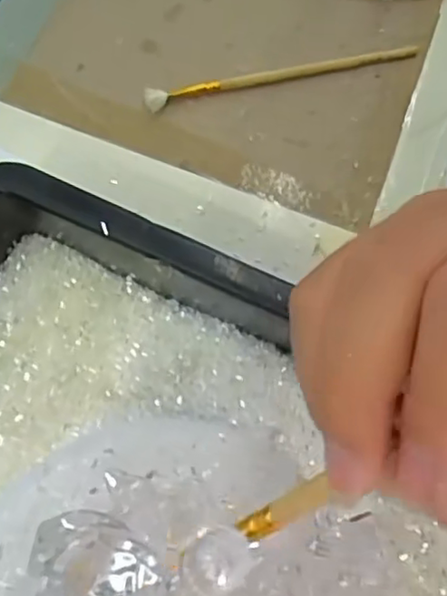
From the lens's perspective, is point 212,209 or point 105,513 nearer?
point 105,513

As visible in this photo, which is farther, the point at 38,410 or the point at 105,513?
the point at 38,410

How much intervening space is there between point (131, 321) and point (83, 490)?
4.89 inches

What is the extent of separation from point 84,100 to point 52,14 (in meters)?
0.063

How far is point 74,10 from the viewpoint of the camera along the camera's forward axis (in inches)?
13.85

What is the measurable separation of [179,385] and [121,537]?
0.128 metres

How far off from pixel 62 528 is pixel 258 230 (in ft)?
0.654

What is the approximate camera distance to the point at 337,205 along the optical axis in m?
0.338

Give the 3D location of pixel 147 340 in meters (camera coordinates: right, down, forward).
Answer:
(-0.036, 0.019, 0.293)

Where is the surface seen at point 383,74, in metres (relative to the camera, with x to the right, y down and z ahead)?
(0.097, -0.134, 0.351)

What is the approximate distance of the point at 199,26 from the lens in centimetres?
34.9

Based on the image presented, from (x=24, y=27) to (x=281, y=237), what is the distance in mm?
200

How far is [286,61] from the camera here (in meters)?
0.346

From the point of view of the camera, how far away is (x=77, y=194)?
0.242 metres

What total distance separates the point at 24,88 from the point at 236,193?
13.9cm

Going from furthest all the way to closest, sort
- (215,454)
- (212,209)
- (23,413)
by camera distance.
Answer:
(212,209), (23,413), (215,454)

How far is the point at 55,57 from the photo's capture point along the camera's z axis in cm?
34.8

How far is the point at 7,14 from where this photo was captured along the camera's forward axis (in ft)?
1.131

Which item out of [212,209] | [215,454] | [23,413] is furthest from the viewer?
[212,209]

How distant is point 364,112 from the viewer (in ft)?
1.136

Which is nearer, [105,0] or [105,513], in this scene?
[105,513]

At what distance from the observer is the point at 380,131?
0.346 m

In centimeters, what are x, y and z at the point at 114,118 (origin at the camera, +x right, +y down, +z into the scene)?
(-6.3, -10.4, 34.2)
